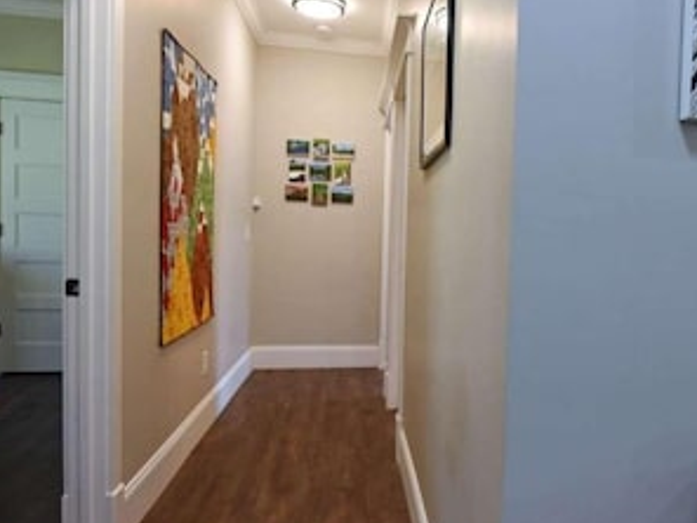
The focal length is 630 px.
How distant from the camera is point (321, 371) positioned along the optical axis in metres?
5.42

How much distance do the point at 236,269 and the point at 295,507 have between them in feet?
7.39

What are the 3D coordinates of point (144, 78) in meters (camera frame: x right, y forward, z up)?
(-0.74, 2.70, 0.70)

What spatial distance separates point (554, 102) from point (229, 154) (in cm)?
353

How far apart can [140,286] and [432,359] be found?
128 centimetres

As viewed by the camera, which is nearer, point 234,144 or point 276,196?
point 234,144

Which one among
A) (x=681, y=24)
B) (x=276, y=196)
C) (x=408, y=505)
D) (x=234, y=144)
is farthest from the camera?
(x=276, y=196)

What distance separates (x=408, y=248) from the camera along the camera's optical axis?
2.89m

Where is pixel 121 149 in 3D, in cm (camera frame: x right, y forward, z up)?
(-75, 247, 39)

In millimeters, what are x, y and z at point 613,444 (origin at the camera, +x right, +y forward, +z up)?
(477, 1064, -331)

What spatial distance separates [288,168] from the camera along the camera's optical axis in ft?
18.1

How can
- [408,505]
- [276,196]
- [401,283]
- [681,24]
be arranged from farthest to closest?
[276,196] > [401,283] > [408,505] > [681,24]

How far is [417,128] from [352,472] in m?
1.68

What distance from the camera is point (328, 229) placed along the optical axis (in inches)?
218

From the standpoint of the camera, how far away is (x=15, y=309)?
545 cm

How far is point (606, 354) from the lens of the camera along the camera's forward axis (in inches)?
41.5

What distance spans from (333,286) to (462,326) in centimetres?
407

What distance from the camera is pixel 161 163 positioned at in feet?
9.64

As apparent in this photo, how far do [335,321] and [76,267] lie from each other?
3.29 meters

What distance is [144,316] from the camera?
2.79 meters

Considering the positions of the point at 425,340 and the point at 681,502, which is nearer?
the point at 681,502

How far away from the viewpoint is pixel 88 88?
235 cm

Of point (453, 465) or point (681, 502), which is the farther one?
point (453, 465)
